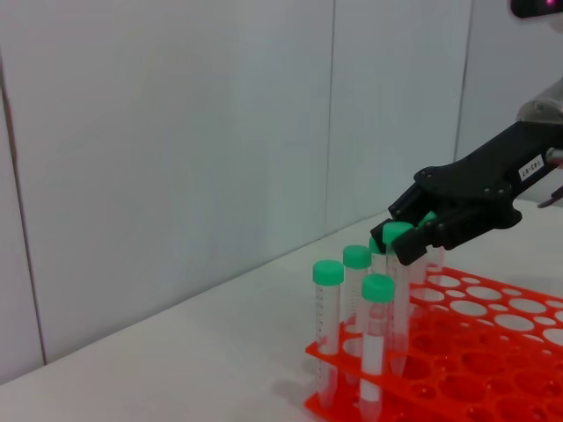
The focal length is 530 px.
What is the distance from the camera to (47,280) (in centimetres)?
44.1

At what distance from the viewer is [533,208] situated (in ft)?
2.907

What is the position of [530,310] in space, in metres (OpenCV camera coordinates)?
(0.225, 0.086, 0.477)

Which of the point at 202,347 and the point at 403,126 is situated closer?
the point at 202,347

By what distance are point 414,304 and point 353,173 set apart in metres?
0.305

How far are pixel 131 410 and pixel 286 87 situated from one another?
365mm

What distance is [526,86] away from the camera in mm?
854

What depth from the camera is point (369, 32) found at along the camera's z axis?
2.247ft

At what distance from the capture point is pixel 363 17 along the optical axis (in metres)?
0.668

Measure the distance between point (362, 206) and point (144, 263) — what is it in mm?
371

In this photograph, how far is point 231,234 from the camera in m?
0.587

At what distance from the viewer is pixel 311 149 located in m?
0.655

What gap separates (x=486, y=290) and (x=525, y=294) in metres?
0.044

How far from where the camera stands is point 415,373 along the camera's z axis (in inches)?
14.81

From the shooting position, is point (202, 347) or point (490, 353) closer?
point (490, 353)

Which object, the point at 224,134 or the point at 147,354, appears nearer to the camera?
the point at 147,354

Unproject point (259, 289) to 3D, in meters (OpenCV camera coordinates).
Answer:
(-0.018, 0.085, 0.592)

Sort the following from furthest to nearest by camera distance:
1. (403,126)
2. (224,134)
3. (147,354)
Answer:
1. (403,126)
2. (224,134)
3. (147,354)

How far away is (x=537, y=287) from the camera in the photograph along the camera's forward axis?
2.005ft

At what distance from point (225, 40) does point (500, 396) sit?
38.2 cm

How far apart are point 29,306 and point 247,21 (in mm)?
328

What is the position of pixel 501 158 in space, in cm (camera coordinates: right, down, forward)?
(15.5, -3.8, 37.1)

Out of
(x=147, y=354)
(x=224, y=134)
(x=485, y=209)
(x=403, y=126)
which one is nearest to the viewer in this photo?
(x=485, y=209)
